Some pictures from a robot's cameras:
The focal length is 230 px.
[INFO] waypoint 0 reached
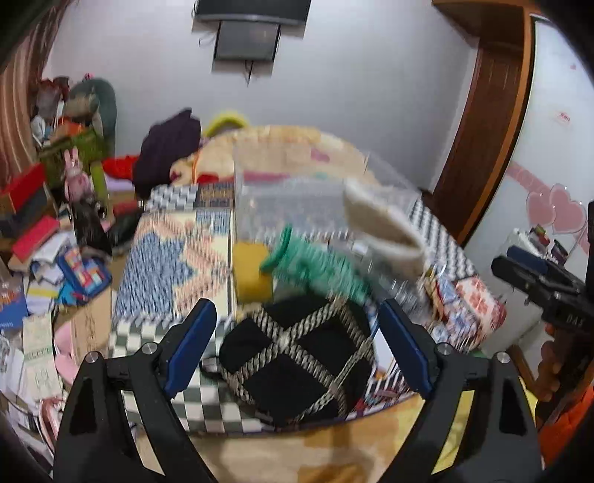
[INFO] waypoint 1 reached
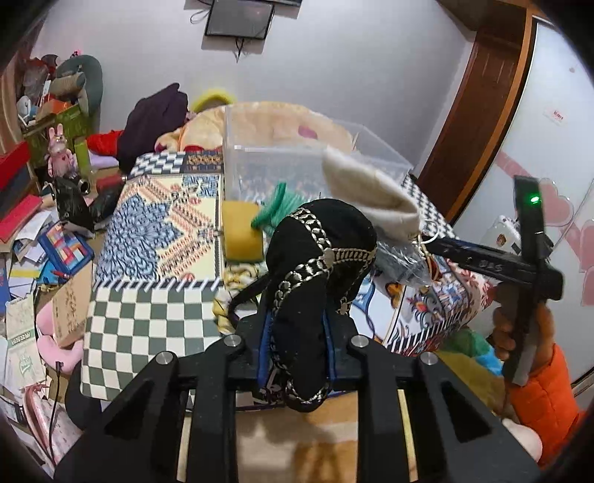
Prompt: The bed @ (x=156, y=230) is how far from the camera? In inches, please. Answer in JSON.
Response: {"answer_in": 8.1}

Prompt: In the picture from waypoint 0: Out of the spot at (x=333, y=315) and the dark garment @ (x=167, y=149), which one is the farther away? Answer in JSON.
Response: {"answer": "dark garment @ (x=167, y=149)"}

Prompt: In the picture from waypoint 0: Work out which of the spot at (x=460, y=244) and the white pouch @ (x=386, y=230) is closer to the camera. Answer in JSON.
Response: {"answer": "white pouch @ (x=386, y=230)"}

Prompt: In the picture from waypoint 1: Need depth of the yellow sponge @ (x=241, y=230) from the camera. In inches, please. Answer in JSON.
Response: {"answer_in": 7.0}

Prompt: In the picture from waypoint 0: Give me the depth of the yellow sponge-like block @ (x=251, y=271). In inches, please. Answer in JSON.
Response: {"answer_in": 7.7}

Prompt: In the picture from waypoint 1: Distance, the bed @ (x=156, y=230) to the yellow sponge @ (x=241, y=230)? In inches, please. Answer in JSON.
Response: {"answer_in": 4.2}

